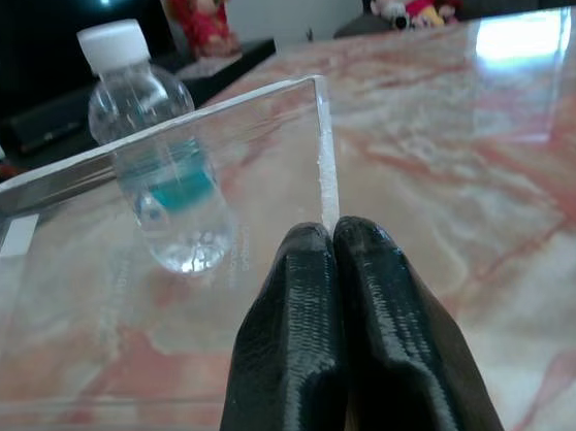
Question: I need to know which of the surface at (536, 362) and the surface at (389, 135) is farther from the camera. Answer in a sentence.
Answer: Seen from the camera, of the surface at (536, 362) and the surface at (389, 135) the further one is the surface at (389, 135).

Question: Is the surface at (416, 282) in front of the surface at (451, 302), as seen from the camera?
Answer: yes

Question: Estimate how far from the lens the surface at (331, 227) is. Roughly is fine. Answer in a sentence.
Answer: In this image, the depth of the surface at (331, 227) is roughly 100 millimeters.

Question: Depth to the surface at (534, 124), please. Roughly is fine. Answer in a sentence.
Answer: Looking through the camera, the surface at (534, 124) is about 334 millimeters away.

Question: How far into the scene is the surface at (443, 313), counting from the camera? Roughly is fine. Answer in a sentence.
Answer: The surface at (443, 313) lies at roughly 67 millimeters from the camera.

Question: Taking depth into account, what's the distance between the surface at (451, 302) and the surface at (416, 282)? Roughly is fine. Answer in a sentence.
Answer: In the real scene, the surface at (451, 302) and the surface at (416, 282) are separated by 144 millimeters, point to point.

